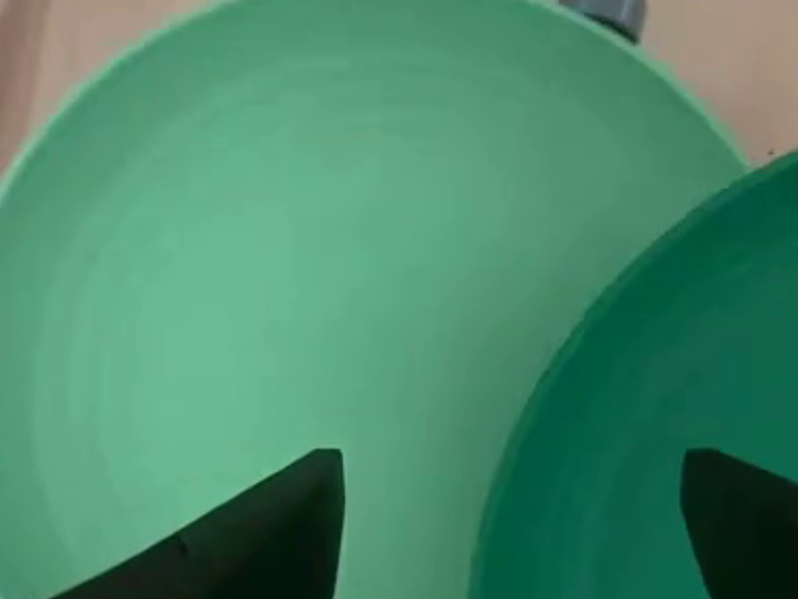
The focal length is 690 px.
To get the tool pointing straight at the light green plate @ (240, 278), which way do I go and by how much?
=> Left 8.1 cm, then up 0.6 cm
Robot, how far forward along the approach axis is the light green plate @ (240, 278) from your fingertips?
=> 12.5 cm
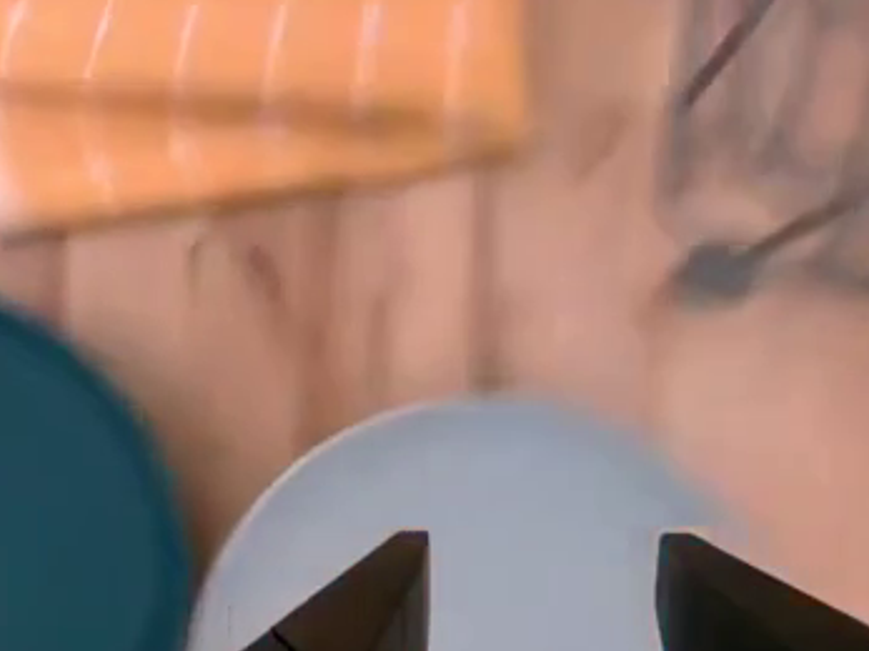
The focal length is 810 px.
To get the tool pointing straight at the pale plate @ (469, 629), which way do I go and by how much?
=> Left 1.3 cm, then down 12.0 cm
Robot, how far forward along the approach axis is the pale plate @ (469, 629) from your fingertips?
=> 15.5 cm
